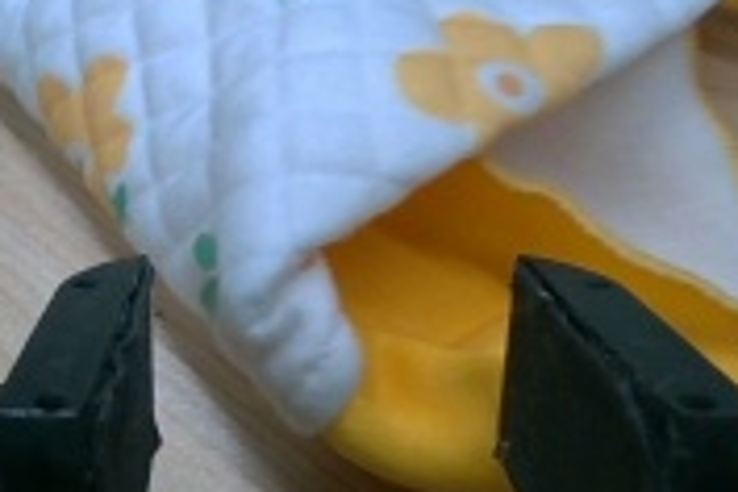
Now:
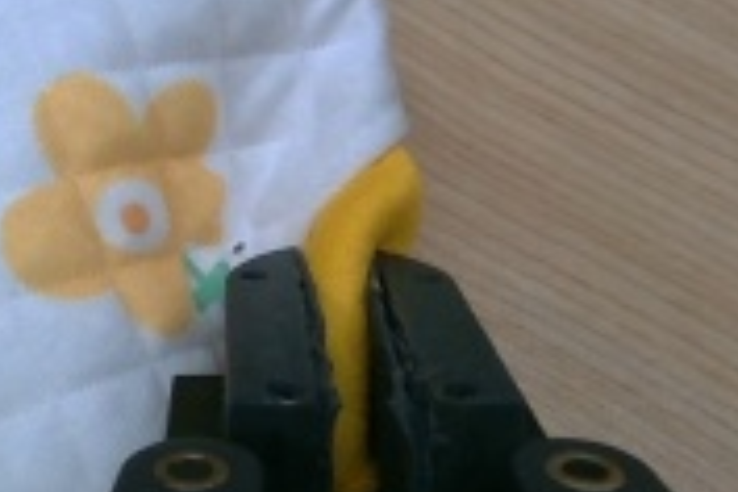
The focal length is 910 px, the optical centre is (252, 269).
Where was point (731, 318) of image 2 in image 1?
out of view
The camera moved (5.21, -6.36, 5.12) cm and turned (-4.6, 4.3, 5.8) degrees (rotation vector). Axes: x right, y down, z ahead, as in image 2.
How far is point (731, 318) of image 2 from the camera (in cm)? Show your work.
In image 1: out of view, so can't triangulate
Depth: about 11.5 cm
